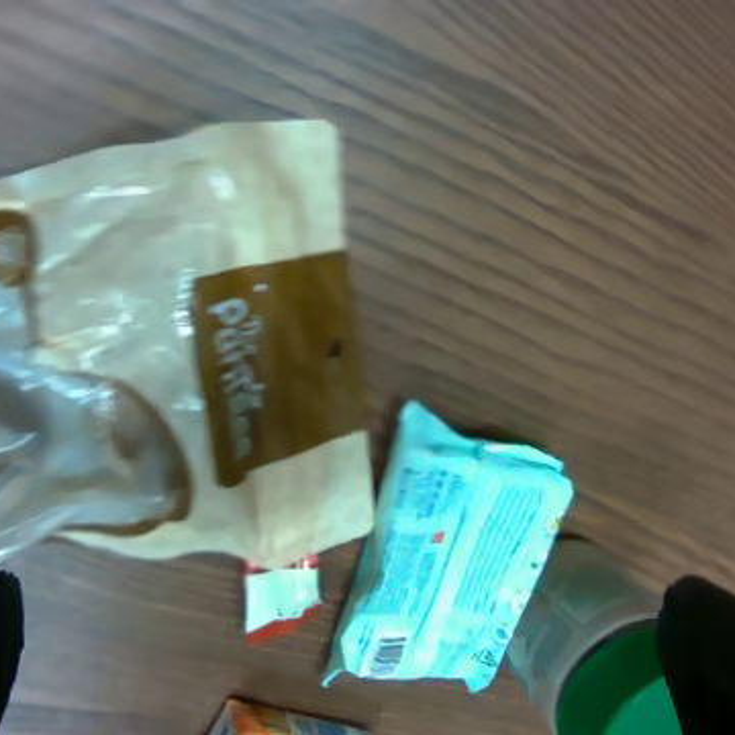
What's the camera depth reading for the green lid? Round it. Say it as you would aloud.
twenty-two centimetres
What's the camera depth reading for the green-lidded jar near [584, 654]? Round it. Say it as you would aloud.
twenty-four centimetres
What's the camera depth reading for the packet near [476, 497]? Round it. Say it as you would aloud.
twenty-five centimetres
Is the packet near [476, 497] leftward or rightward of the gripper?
right
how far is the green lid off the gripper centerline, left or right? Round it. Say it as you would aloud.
right nine centimetres
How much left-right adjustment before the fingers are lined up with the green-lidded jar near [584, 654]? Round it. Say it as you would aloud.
right nine centimetres
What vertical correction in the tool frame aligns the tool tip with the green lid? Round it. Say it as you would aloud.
down thirteen centimetres
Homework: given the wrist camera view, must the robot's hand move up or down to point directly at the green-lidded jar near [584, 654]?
down
